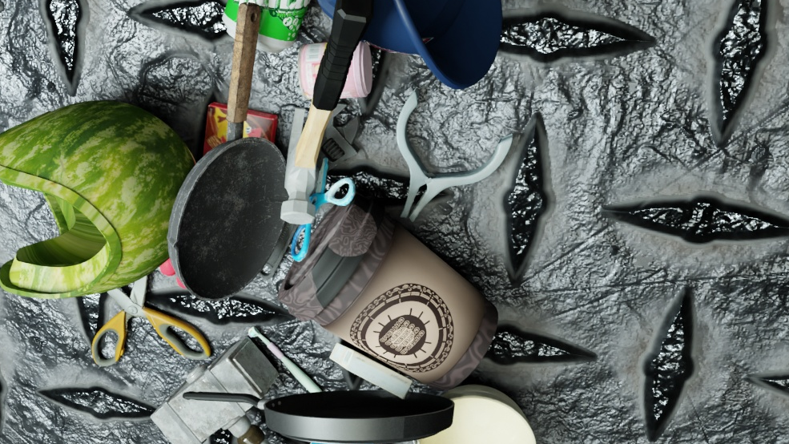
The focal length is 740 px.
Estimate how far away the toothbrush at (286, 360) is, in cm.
104.5
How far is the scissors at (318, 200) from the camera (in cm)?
88.6
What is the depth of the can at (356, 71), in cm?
85.9
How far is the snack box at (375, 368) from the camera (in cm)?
94.5
